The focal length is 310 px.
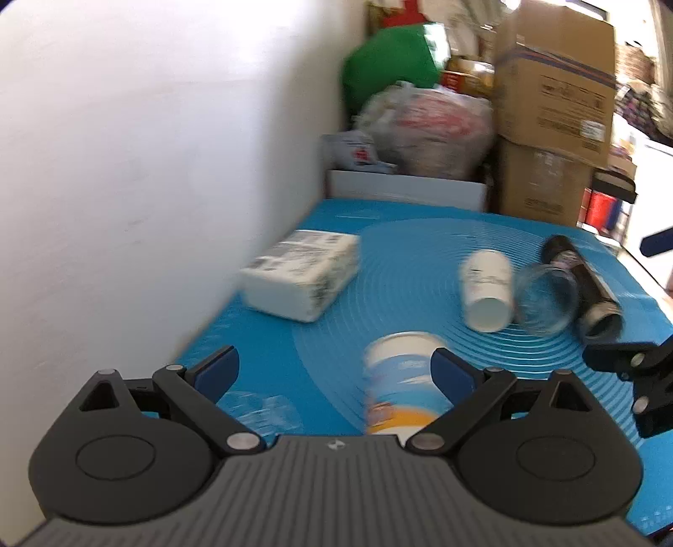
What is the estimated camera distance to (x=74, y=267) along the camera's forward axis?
163 mm

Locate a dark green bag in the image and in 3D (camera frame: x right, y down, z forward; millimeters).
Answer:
(387, 70), at (123, -525, 670)

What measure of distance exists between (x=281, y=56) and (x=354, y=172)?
321mm

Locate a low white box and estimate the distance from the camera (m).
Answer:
(404, 192), 0.665 m

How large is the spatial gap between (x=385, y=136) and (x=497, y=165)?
30.1 centimetres

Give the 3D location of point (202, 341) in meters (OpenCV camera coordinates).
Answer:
(-0.144, 0.068, 0.304)

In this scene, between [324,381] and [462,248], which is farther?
[462,248]

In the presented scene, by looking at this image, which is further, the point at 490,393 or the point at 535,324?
the point at 535,324

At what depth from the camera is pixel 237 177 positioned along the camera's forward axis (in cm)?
36.2

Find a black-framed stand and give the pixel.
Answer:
(612, 185)

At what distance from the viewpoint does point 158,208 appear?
0.793 ft

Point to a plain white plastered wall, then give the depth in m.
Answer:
(139,139), 0.202 m

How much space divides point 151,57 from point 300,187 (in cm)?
40.4

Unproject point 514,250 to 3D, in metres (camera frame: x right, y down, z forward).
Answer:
(0.301, -0.044, 0.482)

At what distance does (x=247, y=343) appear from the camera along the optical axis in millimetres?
303

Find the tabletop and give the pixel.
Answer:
(404, 236)

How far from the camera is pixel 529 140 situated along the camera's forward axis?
0.522m

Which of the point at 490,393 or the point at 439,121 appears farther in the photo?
the point at 439,121

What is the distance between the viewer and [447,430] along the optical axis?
0.063 meters

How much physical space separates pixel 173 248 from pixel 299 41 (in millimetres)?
453

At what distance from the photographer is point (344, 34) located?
0.726m

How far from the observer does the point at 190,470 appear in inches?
1.86

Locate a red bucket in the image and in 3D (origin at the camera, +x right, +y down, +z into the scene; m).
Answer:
[600,206], at (1.853, -0.496, 1.625)
